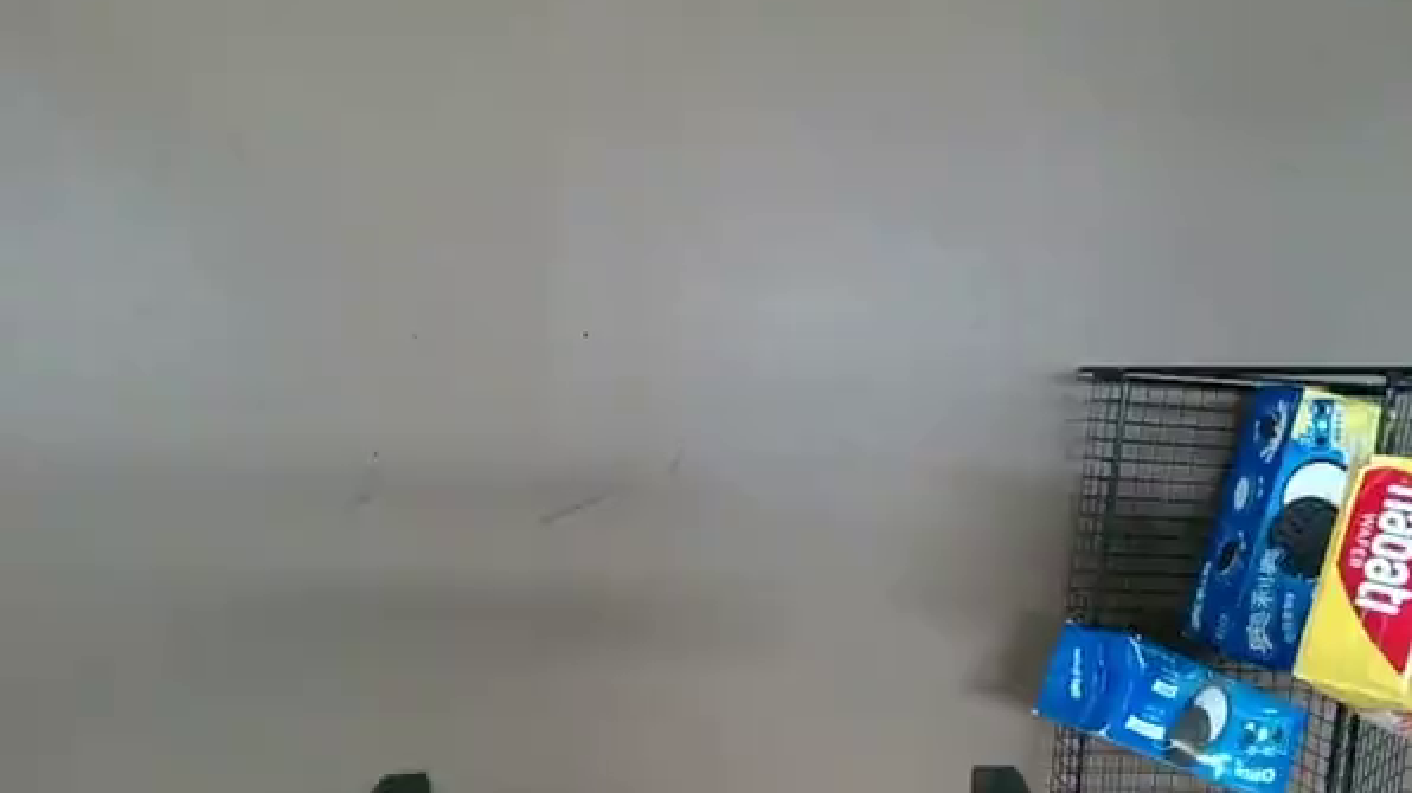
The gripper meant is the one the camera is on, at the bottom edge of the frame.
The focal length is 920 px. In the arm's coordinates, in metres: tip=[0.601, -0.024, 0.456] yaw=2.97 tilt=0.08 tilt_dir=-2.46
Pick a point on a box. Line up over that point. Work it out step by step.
Box: at (1119, 687)
Spot straight below the gripper: (715, 502)
Gap right in the picture ≈ 0.219 m
Gap up in the picture ≈ -0.094 m
Picture right, in the arm's axes = (cos(yaw), sin(yaw)) = (cos(2.97), sin(2.97)) = (-0.985, 0.171)
Picture up, in the arm's axes = (-sin(yaw), cos(yaw)) = (-0.171, -0.985)
Move = gap right * picture right + gap up * picture up = 0.219 * (-0.985, 0.171) + (-0.094) * (-0.171, -0.985) = (-0.200, 0.130) m
Goal = tip + move = (0.601, -0.024) + (-0.200, 0.130) = (0.401, 0.106) m
Length of the move = sqrt((-0.200)^2 + 0.130^2) = 0.239 m
Lined up already (within 0.02 m)? 0.239 >= 0.02, so no
